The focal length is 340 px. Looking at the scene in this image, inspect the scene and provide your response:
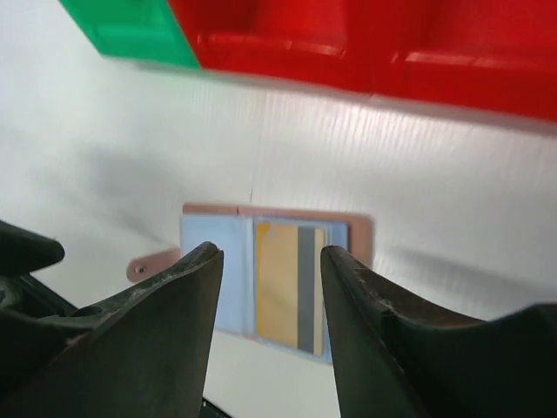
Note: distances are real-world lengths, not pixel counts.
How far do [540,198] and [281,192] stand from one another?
150 millimetres

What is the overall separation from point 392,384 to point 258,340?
0.704 ft

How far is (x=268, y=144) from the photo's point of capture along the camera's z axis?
249mm

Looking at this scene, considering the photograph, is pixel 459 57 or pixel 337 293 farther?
pixel 459 57

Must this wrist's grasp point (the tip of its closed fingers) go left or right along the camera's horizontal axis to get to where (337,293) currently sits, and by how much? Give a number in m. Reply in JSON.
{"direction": "right", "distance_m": 0.022}

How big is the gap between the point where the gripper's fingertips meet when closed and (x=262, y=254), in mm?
100

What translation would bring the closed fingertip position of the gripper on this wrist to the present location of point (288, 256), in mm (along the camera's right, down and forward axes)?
(11, 16, 86)

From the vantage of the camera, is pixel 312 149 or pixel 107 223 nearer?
pixel 312 149

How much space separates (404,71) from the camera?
155mm

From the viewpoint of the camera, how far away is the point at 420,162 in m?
0.196

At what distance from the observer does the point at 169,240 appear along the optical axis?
0.311m

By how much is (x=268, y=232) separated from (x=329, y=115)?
0.091 metres

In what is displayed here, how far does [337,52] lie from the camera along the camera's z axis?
16.4 centimetres

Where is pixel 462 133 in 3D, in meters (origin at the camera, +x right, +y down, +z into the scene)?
(0.101, -0.040, 0.184)

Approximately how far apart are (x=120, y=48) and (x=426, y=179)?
0.243 metres

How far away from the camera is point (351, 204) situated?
0.220 meters

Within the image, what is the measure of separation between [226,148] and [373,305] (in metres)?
0.211

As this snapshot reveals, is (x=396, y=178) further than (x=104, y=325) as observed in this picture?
Yes

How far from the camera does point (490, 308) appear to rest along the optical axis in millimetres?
184

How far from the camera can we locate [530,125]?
16.9cm

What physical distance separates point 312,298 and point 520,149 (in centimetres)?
14.6

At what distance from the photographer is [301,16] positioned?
0.222 meters

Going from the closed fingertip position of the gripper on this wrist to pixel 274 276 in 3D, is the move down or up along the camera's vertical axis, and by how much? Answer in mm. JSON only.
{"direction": "down", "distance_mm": 31}

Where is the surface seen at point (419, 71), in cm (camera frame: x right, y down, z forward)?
(6.4, -6.0, 15.1)

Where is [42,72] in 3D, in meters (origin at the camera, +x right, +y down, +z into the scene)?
(-0.281, -0.161, 0.406)

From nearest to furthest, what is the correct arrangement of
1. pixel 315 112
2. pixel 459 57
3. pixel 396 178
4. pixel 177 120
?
pixel 459 57 → pixel 396 178 → pixel 315 112 → pixel 177 120

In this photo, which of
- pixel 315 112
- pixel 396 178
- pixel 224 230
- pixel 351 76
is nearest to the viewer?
pixel 351 76
